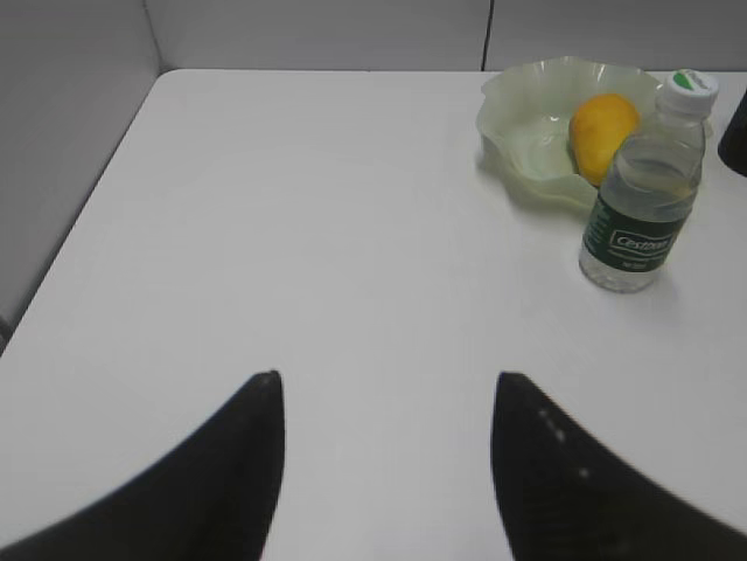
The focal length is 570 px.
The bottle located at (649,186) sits 13.4 inches from the gripper's fingertips.
